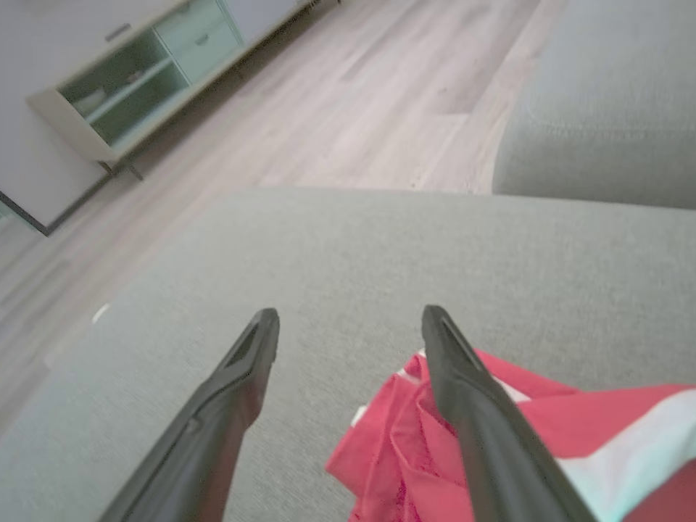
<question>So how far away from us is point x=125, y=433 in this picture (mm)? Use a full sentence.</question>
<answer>From the lens, point x=125, y=433 is about 281mm away.</answer>
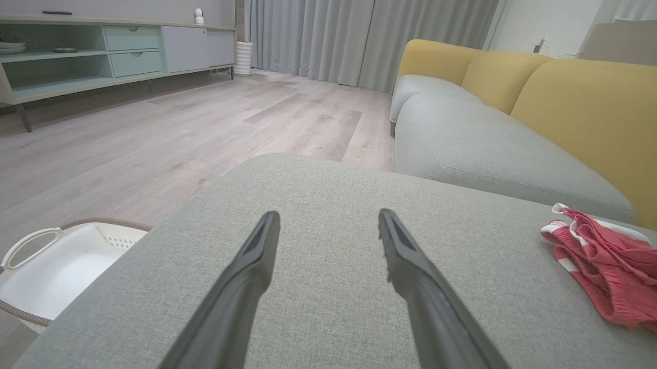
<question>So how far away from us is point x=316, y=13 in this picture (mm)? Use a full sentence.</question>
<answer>From the lens, point x=316, y=13 is about 3415mm away.</answer>
